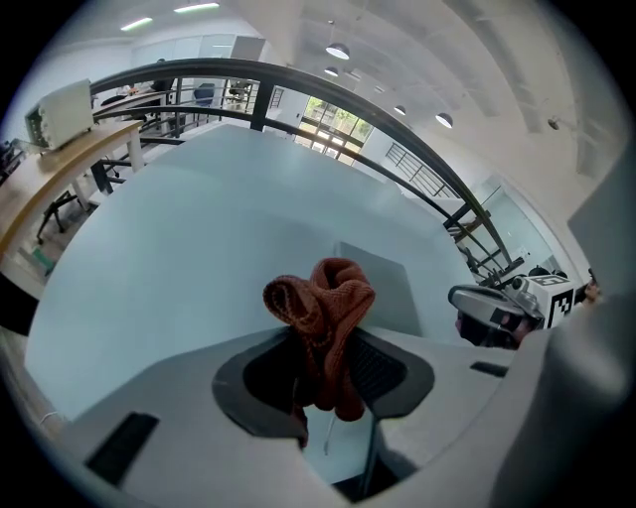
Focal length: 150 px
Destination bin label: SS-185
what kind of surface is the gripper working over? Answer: a smooth, pale blue tabletop
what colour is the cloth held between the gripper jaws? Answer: The cloth is a rusty reddish brown.
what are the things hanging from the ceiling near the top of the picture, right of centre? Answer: They are dome-shaped pendant lamps.
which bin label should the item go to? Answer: SS-185
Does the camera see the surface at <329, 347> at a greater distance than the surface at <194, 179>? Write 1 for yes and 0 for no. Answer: 0
